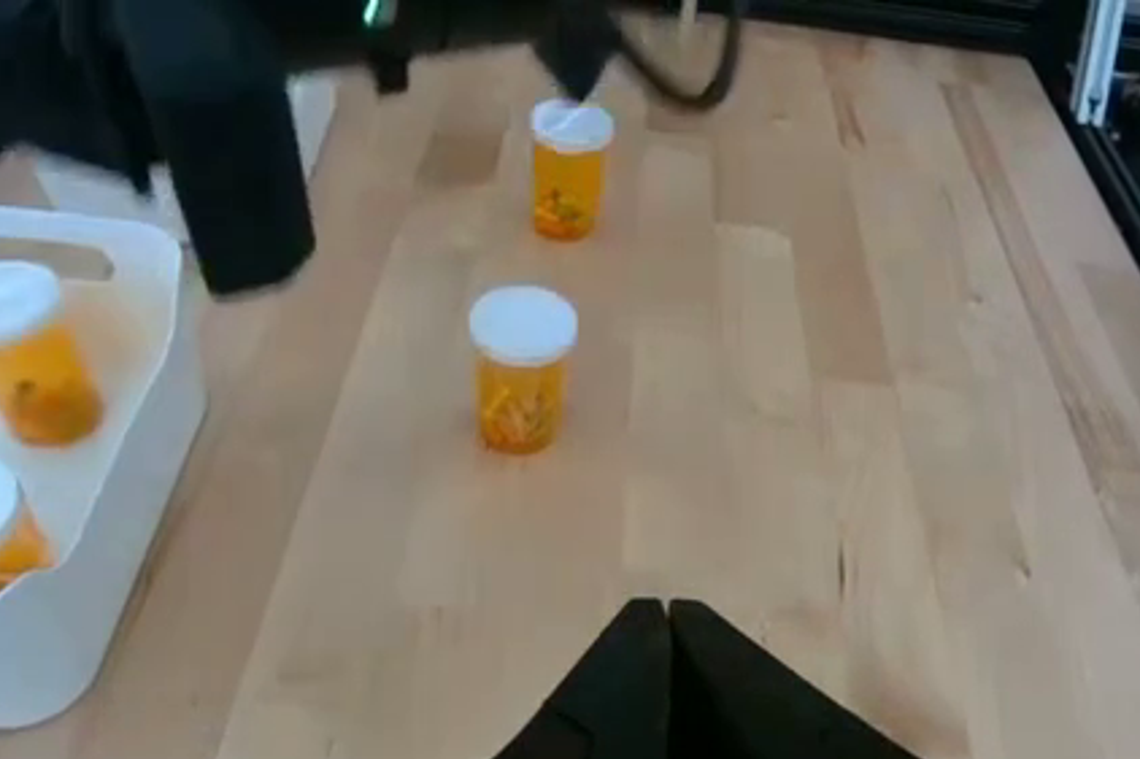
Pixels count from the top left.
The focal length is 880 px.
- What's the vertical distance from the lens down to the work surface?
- 12.2 inches
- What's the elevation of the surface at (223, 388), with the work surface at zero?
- 0.0 inches
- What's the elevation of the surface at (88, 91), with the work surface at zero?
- 7.7 inches
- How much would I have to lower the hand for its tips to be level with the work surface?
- 8.4 inches
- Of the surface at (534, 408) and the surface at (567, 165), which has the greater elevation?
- The surface at (567, 165)
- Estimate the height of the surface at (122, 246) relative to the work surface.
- 2.7 inches
